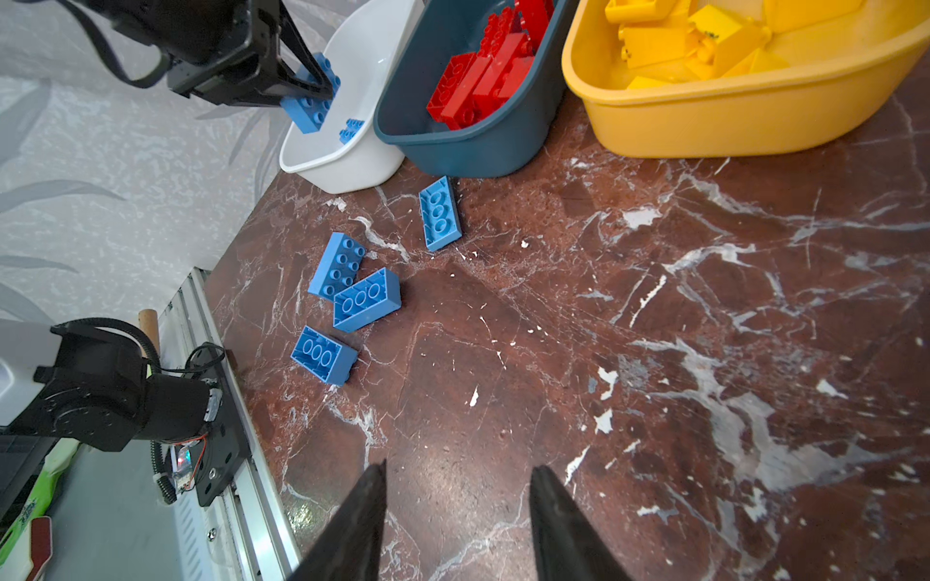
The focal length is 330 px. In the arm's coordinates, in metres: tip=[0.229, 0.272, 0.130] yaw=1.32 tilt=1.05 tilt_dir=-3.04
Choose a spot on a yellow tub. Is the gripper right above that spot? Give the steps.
Yellow tub: at (754, 120)
Going straight down, the gripper lands at: (558, 476)
Offset right in the image ≈ 0.132 m
Offset up in the image ≈ 0.147 m
Image right, in the arm's axes = (cos(yaw), sin(yaw)) = (cos(1.32), sin(1.32)) = (0.248, 0.969)
Image up, in the arm's axes = (-sin(yaw), cos(yaw)) = (-0.969, 0.248)
Move = offset right × image right + offset up × image up = 0.132 × (0.248, 0.969) + 0.147 × (-0.969, 0.248) = (-0.110, 0.164) m
Goal = tip + move = (0.229, 0.272) + (-0.110, 0.164) = (0.119, 0.436) m
Length of the move = √((-0.110)² + 0.164²) = 0.197 m
Lined up (within 0.02 m)? 0.197 ≥ 0.02, so no
